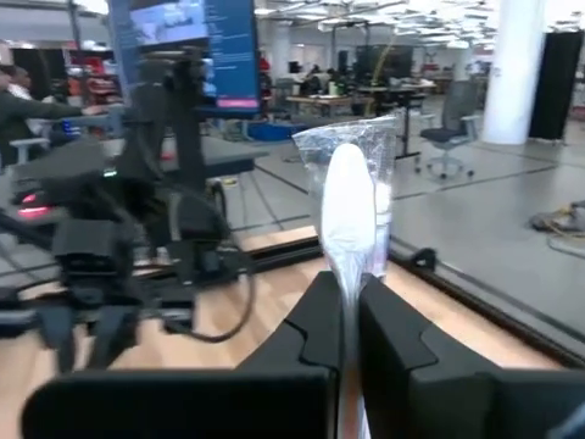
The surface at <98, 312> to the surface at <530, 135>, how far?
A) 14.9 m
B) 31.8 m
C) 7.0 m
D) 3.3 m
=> C
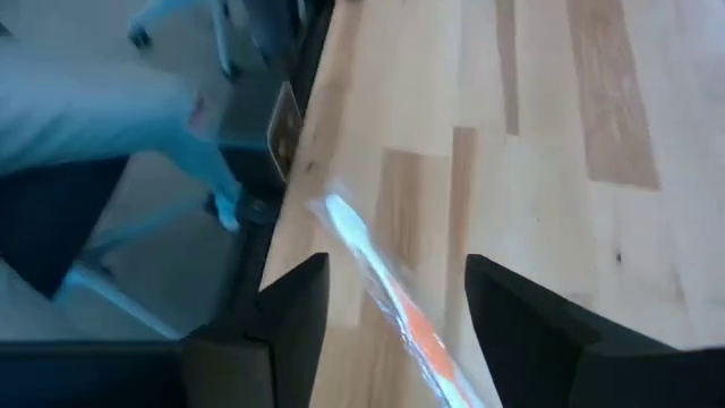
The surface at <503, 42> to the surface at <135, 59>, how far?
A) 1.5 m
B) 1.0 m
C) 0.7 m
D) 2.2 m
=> A
